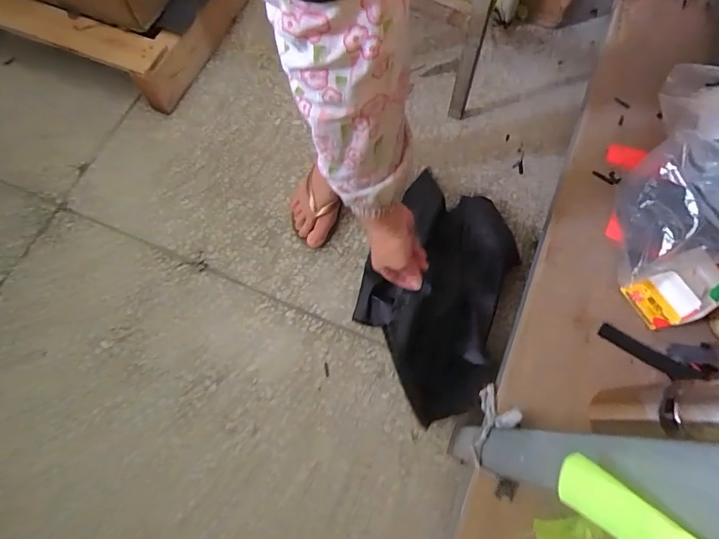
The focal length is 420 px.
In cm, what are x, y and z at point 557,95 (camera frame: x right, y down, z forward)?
(42.7, -37.4, 90.4)

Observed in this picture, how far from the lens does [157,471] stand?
62.9cm

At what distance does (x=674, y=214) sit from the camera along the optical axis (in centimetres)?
47.8

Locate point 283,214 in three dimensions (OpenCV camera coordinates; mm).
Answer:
(-146, -105, 805)

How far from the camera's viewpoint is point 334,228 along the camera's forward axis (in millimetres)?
789

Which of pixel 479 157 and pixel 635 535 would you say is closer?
pixel 635 535

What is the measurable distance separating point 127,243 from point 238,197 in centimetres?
21.3

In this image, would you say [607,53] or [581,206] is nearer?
[581,206]

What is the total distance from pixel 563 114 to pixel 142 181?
2.837 ft

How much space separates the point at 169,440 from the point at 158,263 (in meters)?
0.299

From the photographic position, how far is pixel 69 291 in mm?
701

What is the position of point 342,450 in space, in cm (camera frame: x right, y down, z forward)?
(-2.7, 28.3, 65.7)

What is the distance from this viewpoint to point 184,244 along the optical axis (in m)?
0.769

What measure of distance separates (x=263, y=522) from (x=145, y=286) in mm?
427

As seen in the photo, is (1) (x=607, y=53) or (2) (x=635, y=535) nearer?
(2) (x=635, y=535)

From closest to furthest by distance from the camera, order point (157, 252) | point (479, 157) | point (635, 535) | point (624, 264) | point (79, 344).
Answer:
point (635, 535), point (624, 264), point (79, 344), point (157, 252), point (479, 157)

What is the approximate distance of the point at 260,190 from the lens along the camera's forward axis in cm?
82.2

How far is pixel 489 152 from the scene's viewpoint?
85.3 centimetres

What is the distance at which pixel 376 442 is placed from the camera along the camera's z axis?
668 mm

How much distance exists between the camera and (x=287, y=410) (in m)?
0.684

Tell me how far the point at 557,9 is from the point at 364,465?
0.999 metres

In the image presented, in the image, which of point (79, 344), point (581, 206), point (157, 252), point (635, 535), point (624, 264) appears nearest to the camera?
point (635, 535)

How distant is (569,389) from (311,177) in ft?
1.743
